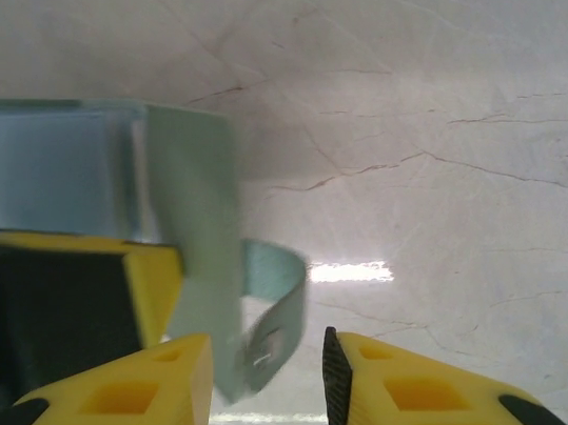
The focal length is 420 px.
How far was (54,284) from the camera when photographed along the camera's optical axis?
10.5 centimetres

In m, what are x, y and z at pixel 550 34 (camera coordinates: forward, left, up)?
(0.161, -0.103, 0.069)

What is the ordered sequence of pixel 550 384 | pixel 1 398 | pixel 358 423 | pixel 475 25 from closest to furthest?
1. pixel 358 423
2. pixel 1 398
3. pixel 475 25
4. pixel 550 384

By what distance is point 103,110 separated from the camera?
0.172 m

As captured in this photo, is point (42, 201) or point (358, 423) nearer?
point (358, 423)

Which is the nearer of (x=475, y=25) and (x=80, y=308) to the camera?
(x=80, y=308)

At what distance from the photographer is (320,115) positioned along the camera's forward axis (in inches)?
6.82

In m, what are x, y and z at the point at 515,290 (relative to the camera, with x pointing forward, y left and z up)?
(0.198, -0.108, -0.036)

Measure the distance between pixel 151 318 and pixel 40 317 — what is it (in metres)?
0.032

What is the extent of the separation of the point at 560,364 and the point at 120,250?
8.42 inches

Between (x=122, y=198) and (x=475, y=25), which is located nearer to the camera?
(x=475, y=25)

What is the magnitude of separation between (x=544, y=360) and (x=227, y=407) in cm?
16.3

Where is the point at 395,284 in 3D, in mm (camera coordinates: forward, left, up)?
(199, -52, -34)

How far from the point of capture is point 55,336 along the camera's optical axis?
0.106 meters

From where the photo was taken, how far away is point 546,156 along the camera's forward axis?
0.177 m

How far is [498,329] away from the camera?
20.5cm

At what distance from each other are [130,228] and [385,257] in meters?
0.118

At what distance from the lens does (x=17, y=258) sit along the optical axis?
9.8 centimetres

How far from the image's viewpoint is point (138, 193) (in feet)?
0.596

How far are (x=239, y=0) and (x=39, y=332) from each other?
13.5 cm

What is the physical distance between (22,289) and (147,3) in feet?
0.393

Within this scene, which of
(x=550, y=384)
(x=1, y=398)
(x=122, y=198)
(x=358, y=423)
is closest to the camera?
(x=358, y=423)

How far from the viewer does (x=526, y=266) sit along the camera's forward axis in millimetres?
194
